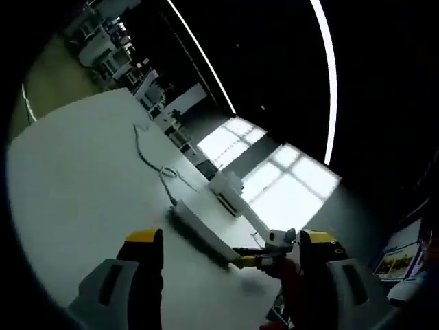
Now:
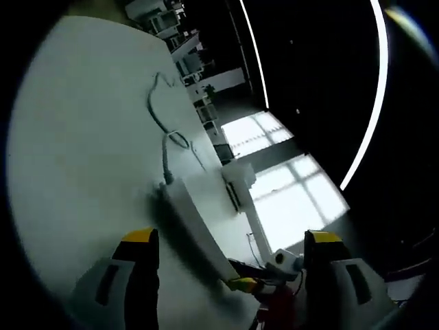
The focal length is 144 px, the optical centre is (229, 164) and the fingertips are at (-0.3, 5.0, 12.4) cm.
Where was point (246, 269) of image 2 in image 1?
[248, 251]
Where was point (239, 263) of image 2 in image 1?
[242, 249]
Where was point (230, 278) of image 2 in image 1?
[234, 258]
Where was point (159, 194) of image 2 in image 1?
[171, 213]
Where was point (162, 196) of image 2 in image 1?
[174, 214]
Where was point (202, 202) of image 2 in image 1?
[202, 214]
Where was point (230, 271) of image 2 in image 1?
[234, 255]
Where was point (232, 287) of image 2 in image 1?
[239, 266]
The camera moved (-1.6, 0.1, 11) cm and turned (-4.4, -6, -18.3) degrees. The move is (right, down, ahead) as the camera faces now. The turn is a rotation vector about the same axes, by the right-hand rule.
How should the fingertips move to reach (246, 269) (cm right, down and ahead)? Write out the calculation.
Match in image 1: (248, 251)
Lens distortion: too large to triangulate
Depth: about 25.9 cm
Right of the camera: about 3.8 cm
Down from the camera: about 23.3 cm
From the fingertips = (right, down, depth) - fingertips = (3.8, 23.3, 25.9) - (-0.3, 5.0, 12.4) = (4.1, 18.3, 13.5) cm
Between the fingers? no
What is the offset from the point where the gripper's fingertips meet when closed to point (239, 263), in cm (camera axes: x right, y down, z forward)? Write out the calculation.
Match in image 1: (242, 249)
Lens distortion: too large to triangulate
Depth: about 25.8 cm
Right of the camera: about 2.0 cm
Down from the camera: about 21.3 cm
From the fingertips = (right, down, depth) - fingertips = (2.0, 21.3, 25.8) - (-0.3, 5.0, 12.4) = (2.3, 16.3, 13.4) cm
Between the fingers? no
